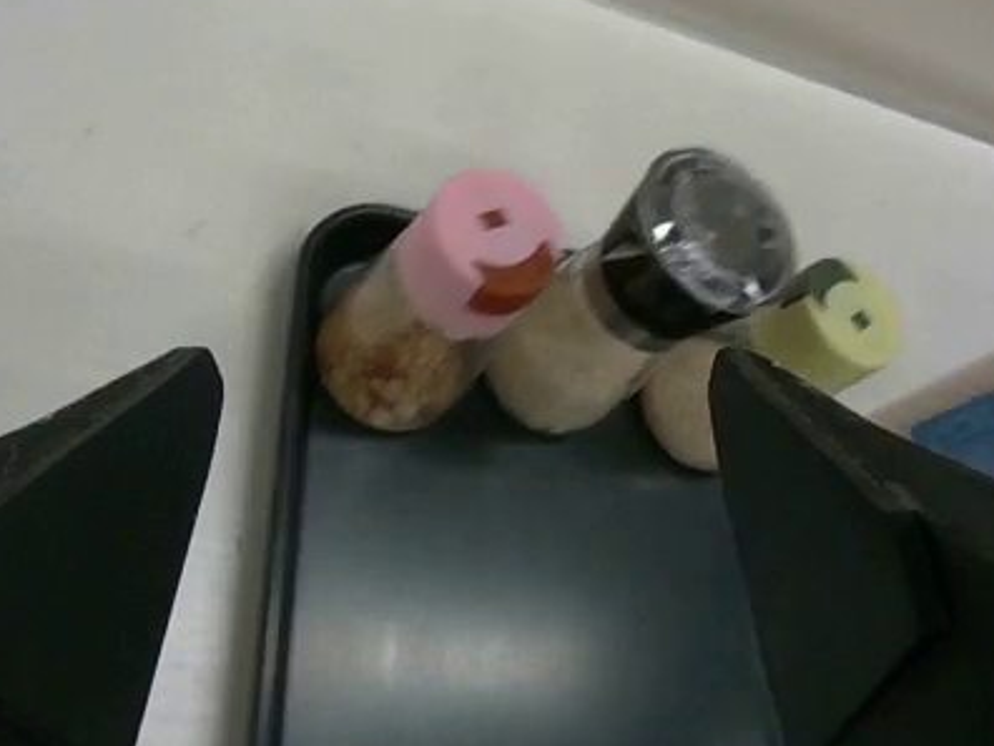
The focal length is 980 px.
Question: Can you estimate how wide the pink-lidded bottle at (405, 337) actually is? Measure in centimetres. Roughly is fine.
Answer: 5 centimetres

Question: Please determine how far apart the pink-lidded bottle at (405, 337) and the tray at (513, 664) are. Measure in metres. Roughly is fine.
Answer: 0.13 metres

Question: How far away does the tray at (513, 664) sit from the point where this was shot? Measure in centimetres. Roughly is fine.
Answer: 36 centimetres

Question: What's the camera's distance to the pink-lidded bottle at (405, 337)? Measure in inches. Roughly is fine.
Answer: 13 inches

